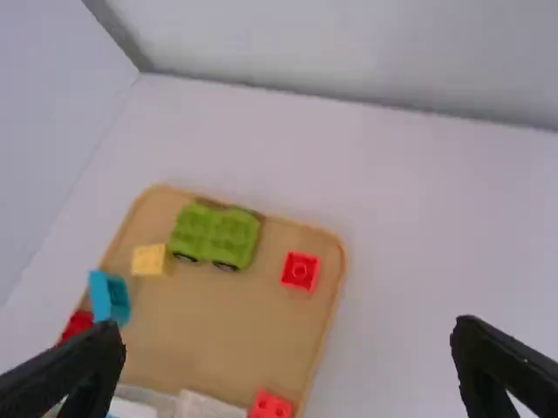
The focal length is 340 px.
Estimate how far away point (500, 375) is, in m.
0.074
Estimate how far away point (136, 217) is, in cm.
42.4
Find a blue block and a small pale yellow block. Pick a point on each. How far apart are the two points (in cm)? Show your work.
Blue block: at (109, 297), depth ≈ 35.4 cm
Small pale yellow block: at (150, 259), depth ≈ 37.1 cm
Difference in the image plane ≈ 5.2 cm
Depth difference = 37.1 - 35.4 = 1.7 cm
Straight-line distance = √(difference in the image plane² + depth difference²) = √(5.2² + 1.7²) = 5.5 cm
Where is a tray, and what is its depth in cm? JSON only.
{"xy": [236, 323], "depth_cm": 34.0}
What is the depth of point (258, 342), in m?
0.328
